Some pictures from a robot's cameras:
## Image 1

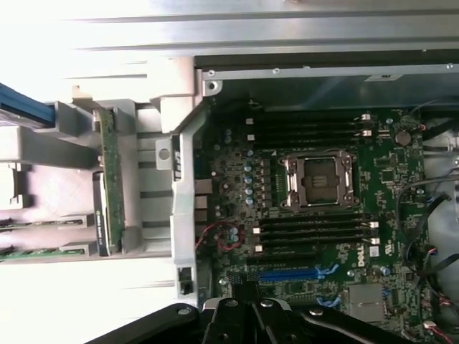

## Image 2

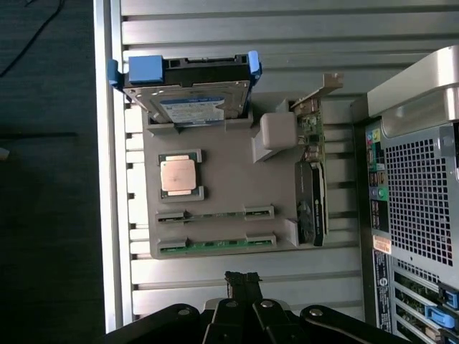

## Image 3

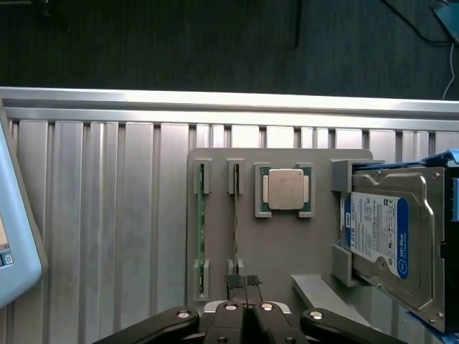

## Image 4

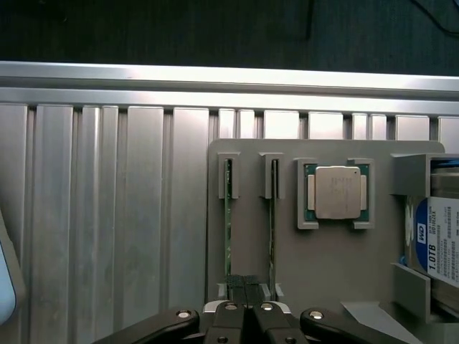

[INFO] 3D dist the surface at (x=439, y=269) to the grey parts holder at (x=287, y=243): 109 millimetres
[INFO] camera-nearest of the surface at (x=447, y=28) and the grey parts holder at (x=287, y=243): the grey parts holder at (x=287, y=243)
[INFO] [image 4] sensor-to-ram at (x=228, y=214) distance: 229 millimetres
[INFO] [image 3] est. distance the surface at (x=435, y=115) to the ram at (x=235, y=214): 263 millimetres
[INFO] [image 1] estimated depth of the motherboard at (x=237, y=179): 361 millimetres
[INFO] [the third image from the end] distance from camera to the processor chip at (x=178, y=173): 351 millimetres
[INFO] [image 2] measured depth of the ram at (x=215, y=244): 350 millimetres
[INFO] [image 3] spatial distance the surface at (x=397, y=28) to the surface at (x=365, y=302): 1340 millimetres
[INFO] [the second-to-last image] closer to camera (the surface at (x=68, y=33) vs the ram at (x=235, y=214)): the ram at (x=235, y=214)
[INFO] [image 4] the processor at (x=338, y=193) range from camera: 228 millimetres
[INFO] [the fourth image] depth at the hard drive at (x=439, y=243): 200 millimetres
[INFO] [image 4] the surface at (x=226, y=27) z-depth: 1104 millimetres
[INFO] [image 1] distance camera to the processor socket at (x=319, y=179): 363 millimetres
